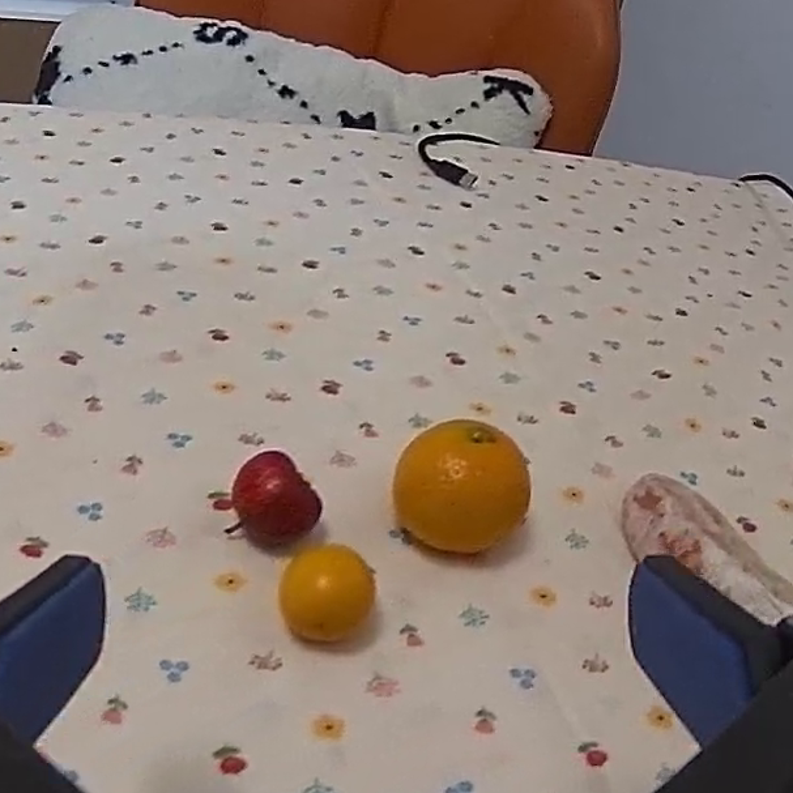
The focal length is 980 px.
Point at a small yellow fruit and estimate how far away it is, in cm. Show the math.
Position in the image: (328, 584)
Edge pixels: (327, 544), (327, 643)
Size in the image = 643 - 544 = 99 px
True size: about 2.5 cm
Depth = focal length * true size / size in the image = 980 * 2.5 / 99 = 24.7 cm
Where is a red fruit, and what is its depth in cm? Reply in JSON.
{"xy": [277, 507], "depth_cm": 25.5}
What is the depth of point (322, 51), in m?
0.897
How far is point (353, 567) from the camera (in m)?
0.236
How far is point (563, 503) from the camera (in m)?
0.307
